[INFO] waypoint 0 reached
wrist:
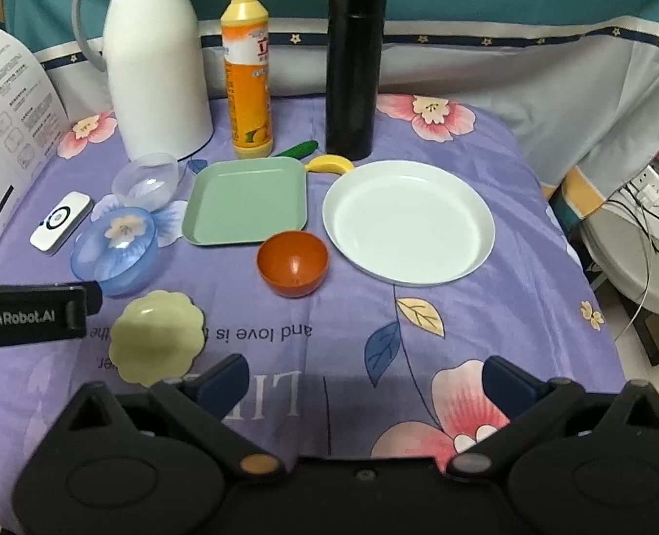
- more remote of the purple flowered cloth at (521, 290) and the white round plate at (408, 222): white round plate
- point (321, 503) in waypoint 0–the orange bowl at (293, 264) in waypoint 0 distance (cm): 30.0
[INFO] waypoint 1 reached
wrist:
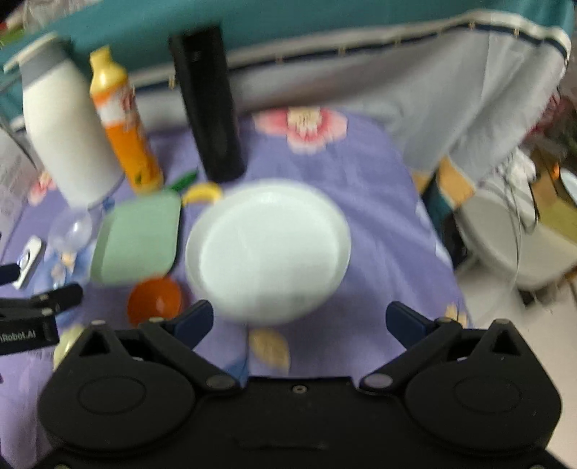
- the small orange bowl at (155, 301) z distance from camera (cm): 25.4
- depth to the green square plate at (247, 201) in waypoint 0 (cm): 41.3
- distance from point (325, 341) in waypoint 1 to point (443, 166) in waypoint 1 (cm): 39.5
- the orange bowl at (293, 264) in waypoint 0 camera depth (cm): 34.3
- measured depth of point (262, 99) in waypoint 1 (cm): 40.7
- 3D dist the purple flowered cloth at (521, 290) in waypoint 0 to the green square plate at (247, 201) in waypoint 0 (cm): 32.0
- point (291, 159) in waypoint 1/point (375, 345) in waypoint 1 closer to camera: point (375, 345) in waypoint 1
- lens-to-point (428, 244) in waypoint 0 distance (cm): 37.4
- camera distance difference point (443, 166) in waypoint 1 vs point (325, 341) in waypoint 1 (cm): 20.3
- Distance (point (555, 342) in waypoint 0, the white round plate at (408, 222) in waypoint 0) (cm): 20.4
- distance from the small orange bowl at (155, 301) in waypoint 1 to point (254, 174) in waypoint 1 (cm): 23.0
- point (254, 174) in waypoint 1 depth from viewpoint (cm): 38.9
